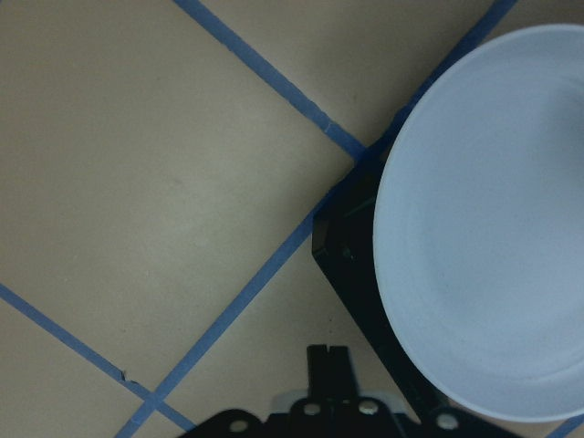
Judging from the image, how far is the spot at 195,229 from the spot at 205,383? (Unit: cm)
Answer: 11.8 cm
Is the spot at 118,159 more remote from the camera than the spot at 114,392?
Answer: No
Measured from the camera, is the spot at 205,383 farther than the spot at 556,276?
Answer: Yes
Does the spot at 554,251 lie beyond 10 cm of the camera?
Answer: Yes
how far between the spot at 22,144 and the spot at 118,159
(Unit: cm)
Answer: 6.2 cm
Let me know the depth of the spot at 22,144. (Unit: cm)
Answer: 27.0 cm
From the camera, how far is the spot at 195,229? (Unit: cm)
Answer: 27.9 cm
